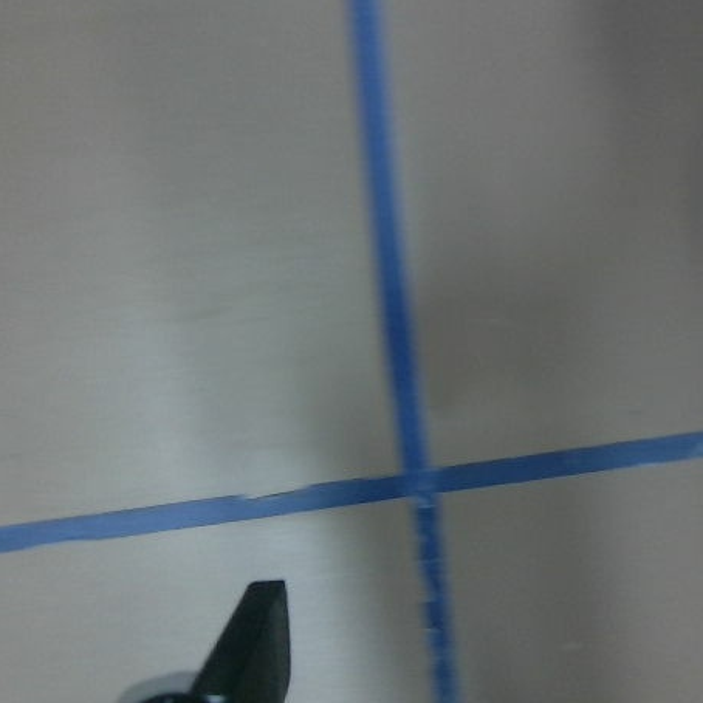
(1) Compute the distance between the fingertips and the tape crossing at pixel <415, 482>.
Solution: 9.9 centimeters.
